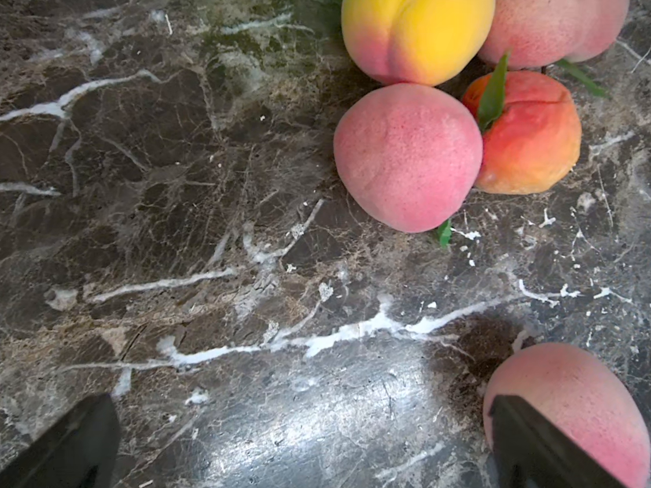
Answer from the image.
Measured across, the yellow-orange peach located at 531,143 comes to 4.8 centimetres.
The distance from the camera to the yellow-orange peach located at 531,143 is 20.7 centimetres.
